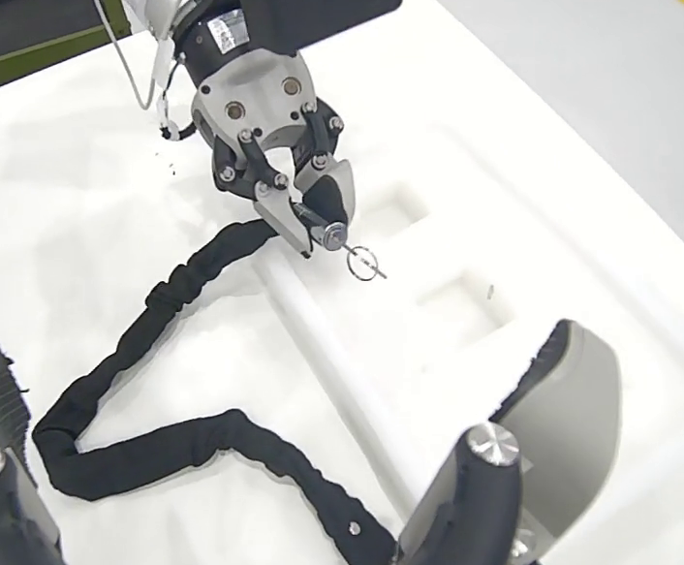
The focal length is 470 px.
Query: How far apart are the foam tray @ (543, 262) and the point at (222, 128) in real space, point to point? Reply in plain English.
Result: Somewhere around 251 millimeters.
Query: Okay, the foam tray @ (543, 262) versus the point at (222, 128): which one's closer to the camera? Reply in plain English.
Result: The point at (222, 128) sits closer.
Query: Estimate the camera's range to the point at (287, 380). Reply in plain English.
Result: Approximately 335 millimeters.
